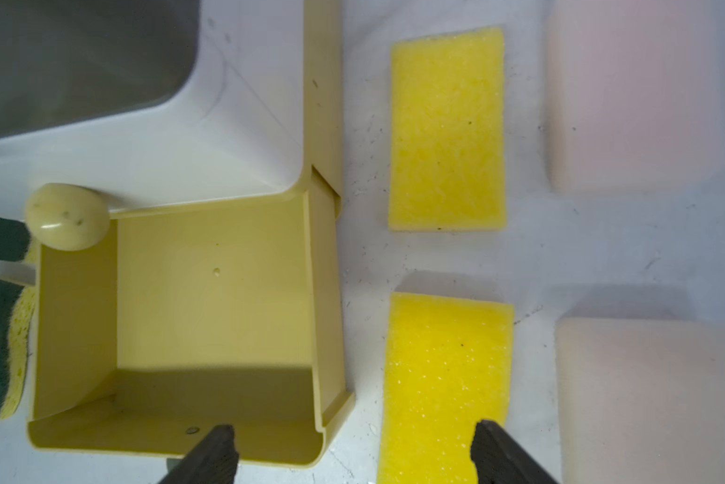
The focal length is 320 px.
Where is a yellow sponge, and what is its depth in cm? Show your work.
Location: (448, 336)
Edge pixels: (384, 408), (504, 419)
Apparent span = √((504 − 384)² + (419 − 408)²) = 121 px
Actual span ≈ 6.5 cm
Depth = focal length × actual span / apparent span = 320 × 6.5 / 121 = 17.2 cm
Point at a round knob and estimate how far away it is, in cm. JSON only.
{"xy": [68, 215], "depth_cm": 13.1}
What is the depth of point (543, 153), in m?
0.201
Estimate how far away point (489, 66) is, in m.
0.196
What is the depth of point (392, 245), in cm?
21.7
